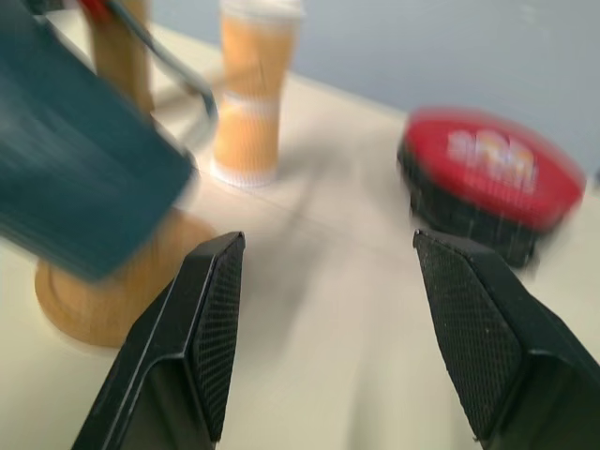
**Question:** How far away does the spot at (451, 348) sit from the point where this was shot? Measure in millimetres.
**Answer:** Approx. 80 millimetres

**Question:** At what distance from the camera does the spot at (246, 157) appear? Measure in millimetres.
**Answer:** Approx. 355 millimetres

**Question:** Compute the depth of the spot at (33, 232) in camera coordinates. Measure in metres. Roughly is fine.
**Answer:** Approx. 0.13 metres

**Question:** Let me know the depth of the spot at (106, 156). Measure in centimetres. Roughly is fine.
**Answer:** Approx. 13 centimetres

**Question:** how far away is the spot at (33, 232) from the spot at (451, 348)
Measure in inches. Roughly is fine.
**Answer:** Approx. 5 inches

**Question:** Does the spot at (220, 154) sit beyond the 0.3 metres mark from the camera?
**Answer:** Yep

